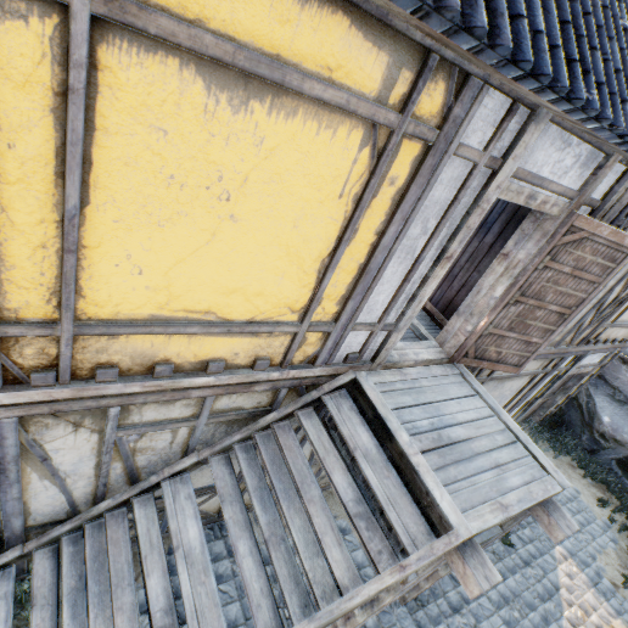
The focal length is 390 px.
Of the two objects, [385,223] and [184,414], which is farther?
[184,414]

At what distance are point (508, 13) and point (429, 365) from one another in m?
3.80

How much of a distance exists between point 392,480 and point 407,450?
29 centimetres

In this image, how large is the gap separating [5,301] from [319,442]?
108 inches

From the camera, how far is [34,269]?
217cm

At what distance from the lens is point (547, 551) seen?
723 centimetres

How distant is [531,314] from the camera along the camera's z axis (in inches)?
189

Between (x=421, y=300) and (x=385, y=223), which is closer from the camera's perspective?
(x=385, y=223)

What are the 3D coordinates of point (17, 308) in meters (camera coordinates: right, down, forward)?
(-1.73, -0.03, 2.27)

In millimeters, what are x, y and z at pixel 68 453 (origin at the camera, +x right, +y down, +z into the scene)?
(-2044, 1163, 3235)

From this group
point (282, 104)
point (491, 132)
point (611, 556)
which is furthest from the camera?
point (611, 556)

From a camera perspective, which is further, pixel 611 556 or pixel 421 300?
pixel 611 556

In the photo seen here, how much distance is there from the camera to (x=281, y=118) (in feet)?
7.22

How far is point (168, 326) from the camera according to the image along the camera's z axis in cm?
280

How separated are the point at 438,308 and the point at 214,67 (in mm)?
4989

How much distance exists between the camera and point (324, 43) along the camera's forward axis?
80.2 inches

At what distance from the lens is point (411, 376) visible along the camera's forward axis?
4530mm

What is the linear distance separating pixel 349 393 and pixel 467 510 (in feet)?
5.02

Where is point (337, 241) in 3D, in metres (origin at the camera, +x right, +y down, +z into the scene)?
(0.18, -0.56, 3.00)

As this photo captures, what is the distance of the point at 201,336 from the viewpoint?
3047mm

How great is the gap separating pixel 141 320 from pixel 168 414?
1137 mm

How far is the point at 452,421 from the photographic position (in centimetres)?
419

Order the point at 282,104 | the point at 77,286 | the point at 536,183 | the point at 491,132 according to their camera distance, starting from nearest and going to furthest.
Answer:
the point at 282,104 < the point at 77,286 < the point at 491,132 < the point at 536,183
